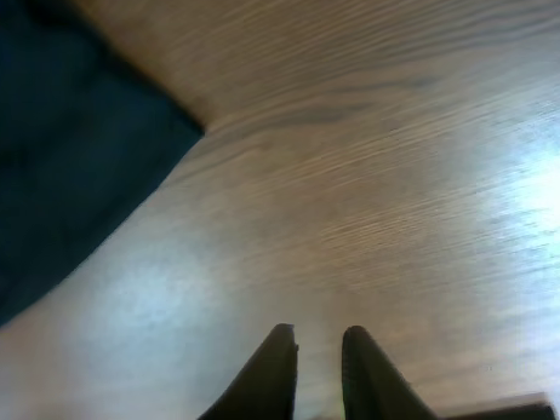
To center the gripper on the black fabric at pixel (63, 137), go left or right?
left

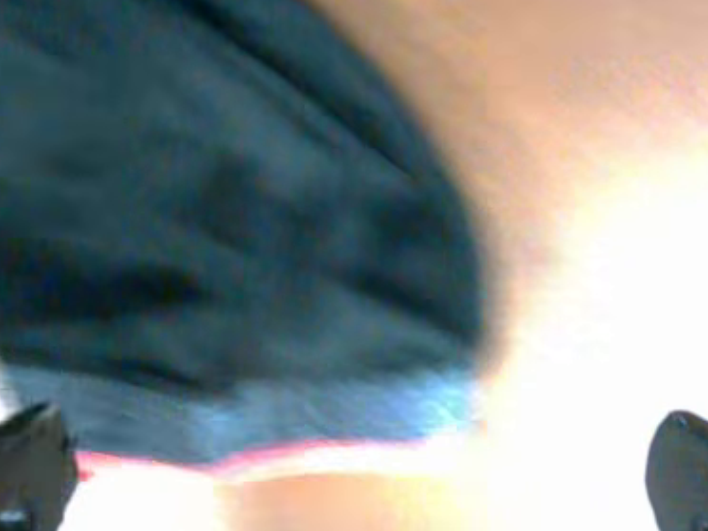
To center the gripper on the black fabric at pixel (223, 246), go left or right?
left

